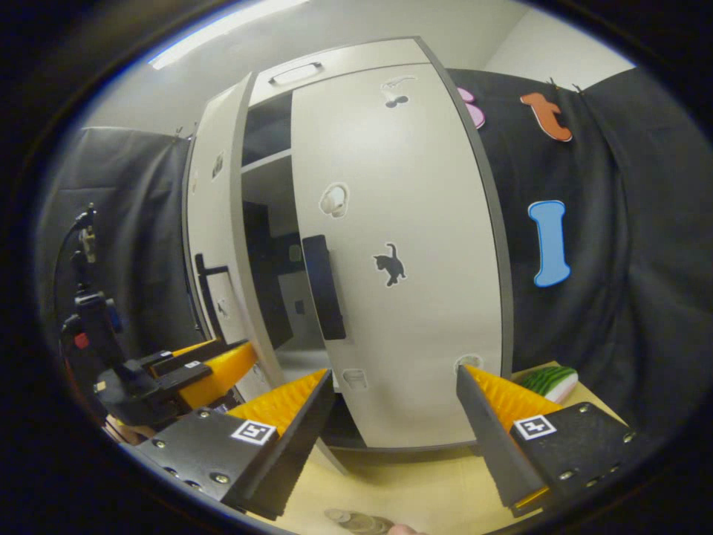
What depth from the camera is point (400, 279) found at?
29.0 cm

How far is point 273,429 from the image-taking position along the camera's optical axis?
7.0 cm

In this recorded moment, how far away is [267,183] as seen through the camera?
49.1 centimetres

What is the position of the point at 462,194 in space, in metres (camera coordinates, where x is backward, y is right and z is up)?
(-0.258, 0.127, 0.104)

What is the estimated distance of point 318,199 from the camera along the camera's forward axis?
30.7cm

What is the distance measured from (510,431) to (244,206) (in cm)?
67.5

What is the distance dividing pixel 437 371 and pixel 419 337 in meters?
0.070

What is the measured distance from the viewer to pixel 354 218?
297 mm

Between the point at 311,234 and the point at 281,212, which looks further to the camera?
the point at 281,212

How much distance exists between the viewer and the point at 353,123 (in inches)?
11.20

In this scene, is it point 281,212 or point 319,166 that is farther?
point 281,212

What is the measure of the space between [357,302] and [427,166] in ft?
0.723

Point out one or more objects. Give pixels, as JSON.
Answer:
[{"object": "wooden table", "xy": [399, 491]}]

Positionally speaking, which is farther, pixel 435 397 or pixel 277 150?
pixel 277 150

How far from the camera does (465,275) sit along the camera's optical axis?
0.268 metres

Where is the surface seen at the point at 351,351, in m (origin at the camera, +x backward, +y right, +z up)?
(-0.320, -0.010, -0.136)

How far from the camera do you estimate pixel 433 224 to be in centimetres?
27.2

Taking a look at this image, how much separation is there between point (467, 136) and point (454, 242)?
171 mm
